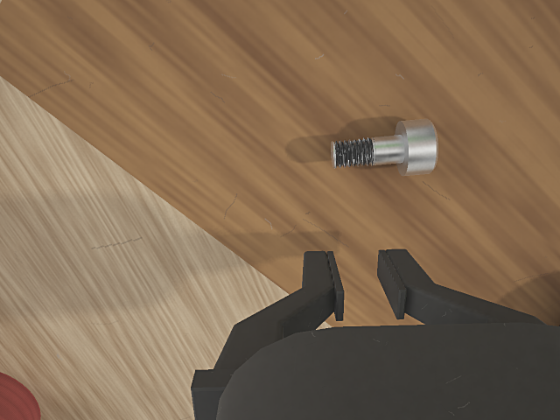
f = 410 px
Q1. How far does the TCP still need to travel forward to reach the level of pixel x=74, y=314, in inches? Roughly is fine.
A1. 1 in

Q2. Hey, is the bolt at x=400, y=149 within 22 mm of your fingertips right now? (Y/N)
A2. N

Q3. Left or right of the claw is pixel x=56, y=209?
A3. left

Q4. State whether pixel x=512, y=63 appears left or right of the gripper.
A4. right

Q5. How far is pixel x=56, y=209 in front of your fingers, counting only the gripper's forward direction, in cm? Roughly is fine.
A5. 2 cm

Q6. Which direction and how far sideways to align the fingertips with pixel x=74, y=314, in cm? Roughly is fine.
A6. 12 cm to the left

